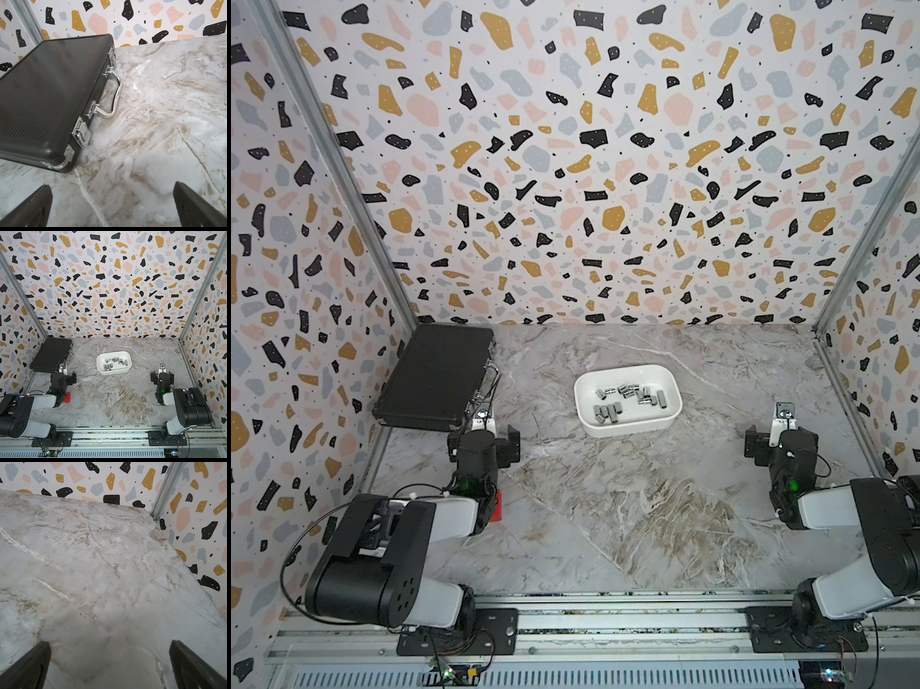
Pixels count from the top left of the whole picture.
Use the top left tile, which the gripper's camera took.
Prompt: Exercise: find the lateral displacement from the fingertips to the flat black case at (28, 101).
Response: left 128 mm

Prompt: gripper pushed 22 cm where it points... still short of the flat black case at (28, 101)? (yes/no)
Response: no

